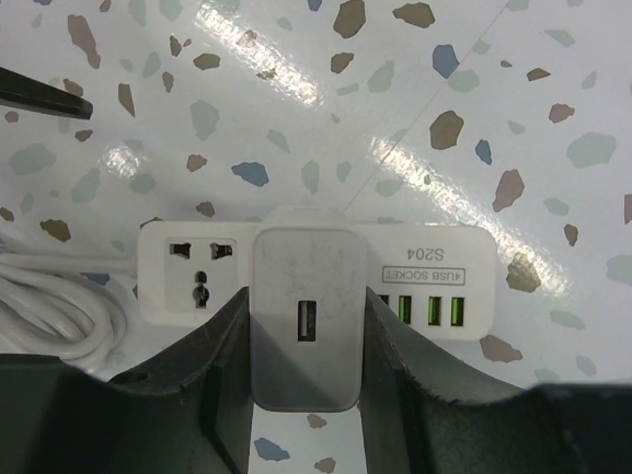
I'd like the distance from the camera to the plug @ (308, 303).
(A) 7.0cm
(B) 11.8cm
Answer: B
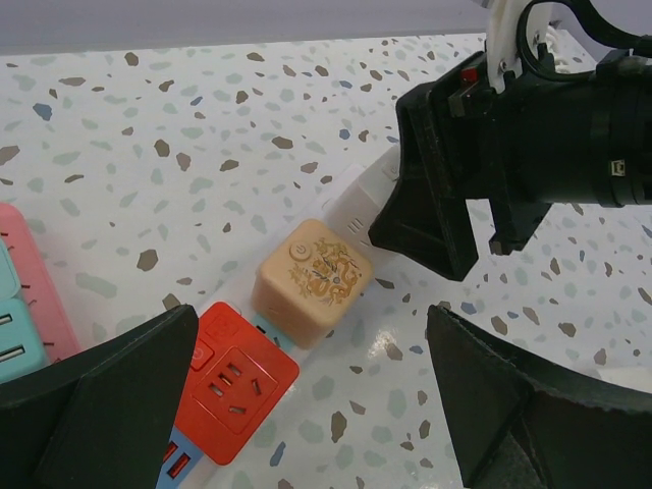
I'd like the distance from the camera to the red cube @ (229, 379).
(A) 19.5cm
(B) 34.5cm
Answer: A
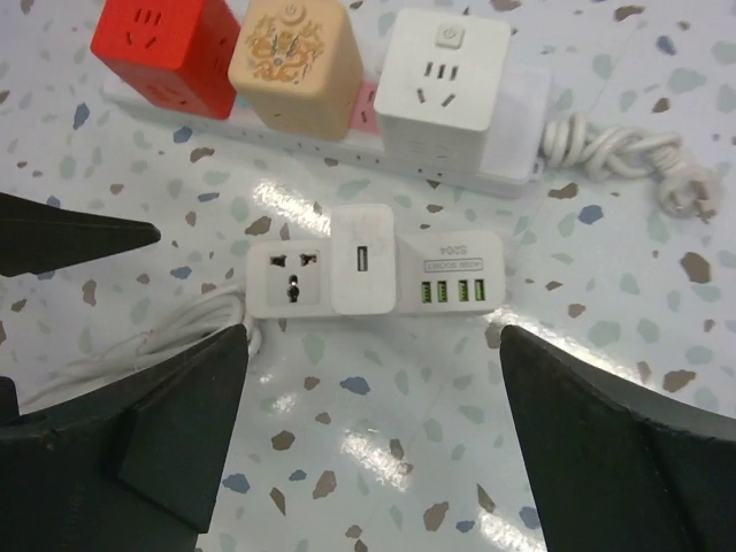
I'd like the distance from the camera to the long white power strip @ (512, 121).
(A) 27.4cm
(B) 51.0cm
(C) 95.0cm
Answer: A
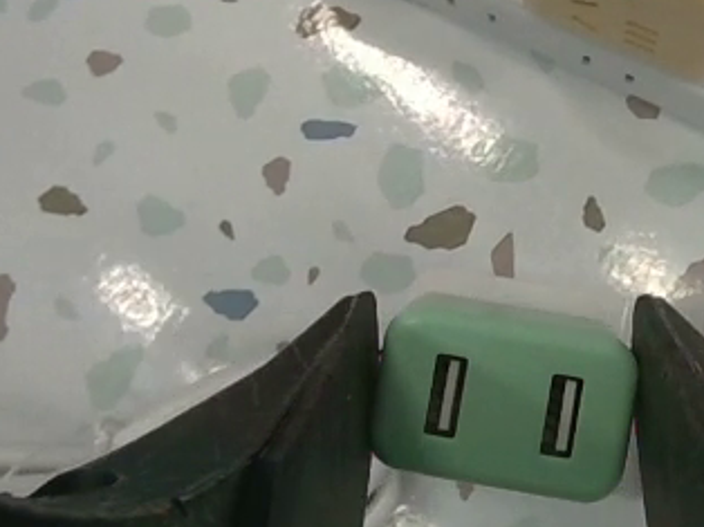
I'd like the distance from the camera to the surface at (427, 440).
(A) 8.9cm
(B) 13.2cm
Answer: B
